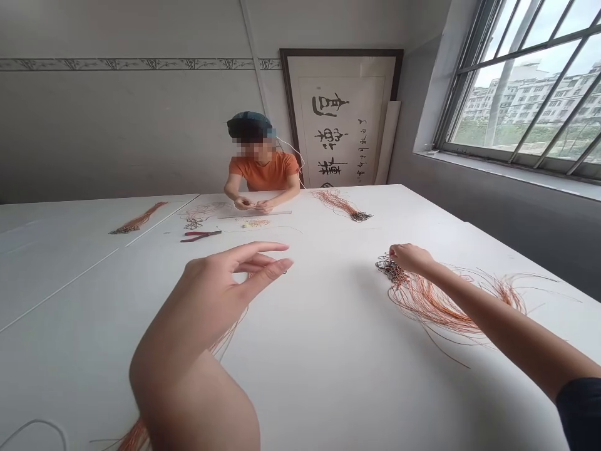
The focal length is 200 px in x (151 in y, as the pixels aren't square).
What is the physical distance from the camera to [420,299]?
0.402 m

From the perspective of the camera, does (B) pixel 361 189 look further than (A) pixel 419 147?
No

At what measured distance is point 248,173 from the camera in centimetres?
116.2

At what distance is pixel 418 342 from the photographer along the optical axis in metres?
0.327

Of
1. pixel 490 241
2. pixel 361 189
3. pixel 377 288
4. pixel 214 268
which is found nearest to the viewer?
pixel 214 268

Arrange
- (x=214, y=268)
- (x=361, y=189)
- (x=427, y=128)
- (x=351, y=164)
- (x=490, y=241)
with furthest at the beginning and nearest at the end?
(x=351, y=164)
(x=427, y=128)
(x=361, y=189)
(x=490, y=241)
(x=214, y=268)

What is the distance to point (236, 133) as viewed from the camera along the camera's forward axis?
92.6 centimetres

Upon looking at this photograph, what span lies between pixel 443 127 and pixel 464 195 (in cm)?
64.6

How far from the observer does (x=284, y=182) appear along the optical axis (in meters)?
1.130

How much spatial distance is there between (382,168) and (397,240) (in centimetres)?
160.7

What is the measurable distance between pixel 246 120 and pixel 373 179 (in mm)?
1494

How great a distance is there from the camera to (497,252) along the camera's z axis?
0.507 meters

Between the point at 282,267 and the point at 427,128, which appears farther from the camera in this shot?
the point at 427,128

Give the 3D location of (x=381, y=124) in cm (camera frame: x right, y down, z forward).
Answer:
(68.8, -113.3, 158.2)

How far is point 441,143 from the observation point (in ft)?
4.192

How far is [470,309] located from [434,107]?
5.252 ft

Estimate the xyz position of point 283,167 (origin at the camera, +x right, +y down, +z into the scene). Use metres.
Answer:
(-0.087, -0.418, 1.102)

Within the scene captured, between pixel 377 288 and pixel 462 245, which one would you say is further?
pixel 462 245

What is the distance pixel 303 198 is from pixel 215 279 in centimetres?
90.8

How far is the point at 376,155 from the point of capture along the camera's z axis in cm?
179.5

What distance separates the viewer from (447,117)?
45.55 inches

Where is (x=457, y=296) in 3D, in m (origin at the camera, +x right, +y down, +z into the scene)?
(0.261, 0.156, 0.293)

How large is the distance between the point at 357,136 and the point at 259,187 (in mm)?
1169
